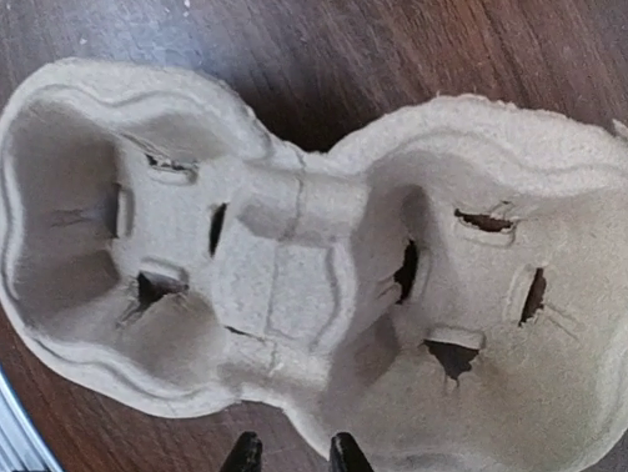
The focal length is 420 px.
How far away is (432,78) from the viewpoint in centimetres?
12.5

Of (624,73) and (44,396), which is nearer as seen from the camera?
(624,73)

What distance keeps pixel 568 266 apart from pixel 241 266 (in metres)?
0.10

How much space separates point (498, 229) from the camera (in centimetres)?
12.7

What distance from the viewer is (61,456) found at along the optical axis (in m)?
0.20

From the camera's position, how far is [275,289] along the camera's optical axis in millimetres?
102

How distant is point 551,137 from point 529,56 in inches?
2.10

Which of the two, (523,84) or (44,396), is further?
(44,396)

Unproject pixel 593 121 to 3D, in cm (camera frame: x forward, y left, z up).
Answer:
(11.7, -9.4, 3.7)

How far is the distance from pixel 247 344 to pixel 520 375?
93 millimetres

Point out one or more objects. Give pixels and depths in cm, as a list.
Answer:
- pulp cup carrier (309,267): 9.9 cm

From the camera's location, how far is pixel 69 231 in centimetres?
13.6

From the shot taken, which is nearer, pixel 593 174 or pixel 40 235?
pixel 593 174

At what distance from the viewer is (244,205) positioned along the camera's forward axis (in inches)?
4.18

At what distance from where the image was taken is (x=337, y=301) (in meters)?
0.10

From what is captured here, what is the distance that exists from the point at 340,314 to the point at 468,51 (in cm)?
9.1

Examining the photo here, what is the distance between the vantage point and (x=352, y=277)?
0.10 metres

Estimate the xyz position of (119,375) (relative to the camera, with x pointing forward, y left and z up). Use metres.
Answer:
(0.120, 0.062, -0.045)
